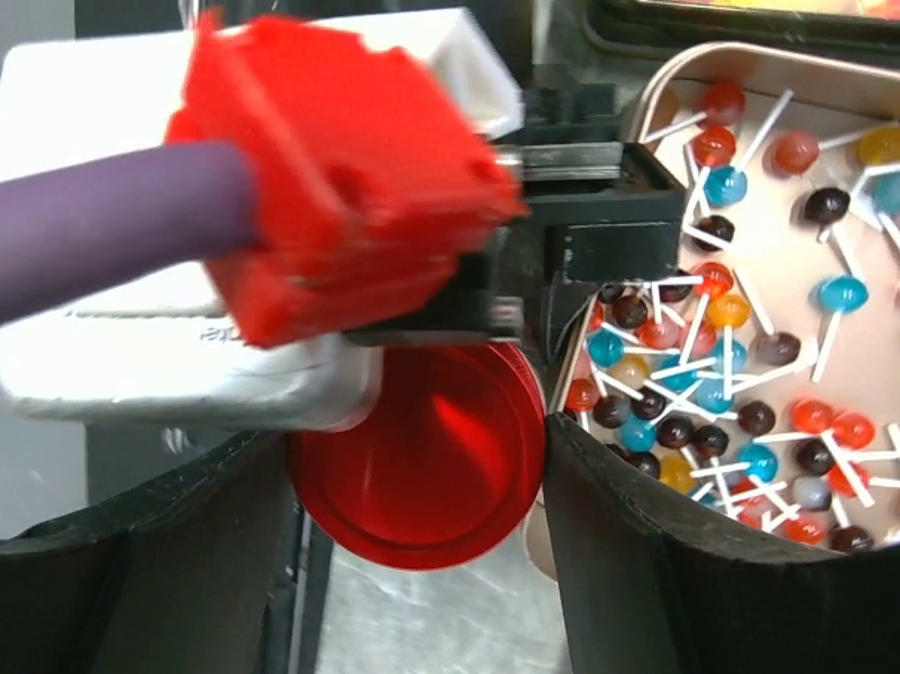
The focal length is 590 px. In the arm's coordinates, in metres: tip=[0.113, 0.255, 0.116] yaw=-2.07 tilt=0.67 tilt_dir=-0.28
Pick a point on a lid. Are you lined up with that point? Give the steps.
Lid: pixel (418, 460)
Spot straight below the gripper: (415, 426)
Offset right in the picture ≈ 0.002 m
Offset up in the picture ≈ -0.004 m
Picture right, in the arm's axes = (cos(yaw), sin(yaw)) = (cos(-2.07), sin(-2.07)) = (-0.479, -0.878)
Picture up, in the arm's axes = (-sin(yaw), cos(yaw)) = (0.878, -0.479)
Move = offset right × picture right + offset up × picture up = 0.002 × (-0.479, -0.878) + (-0.004) × (0.878, -0.479) = (-0.004, 0.000) m
Goal = tip + move = (0.113, 0.255) + (-0.004, 0.000) = (0.109, 0.255) m
Distance to move = √((-0.004)² + 0.000²) = 0.004 m
Lined up (within 0.02 m)? 0.004 < 0.02, so yes
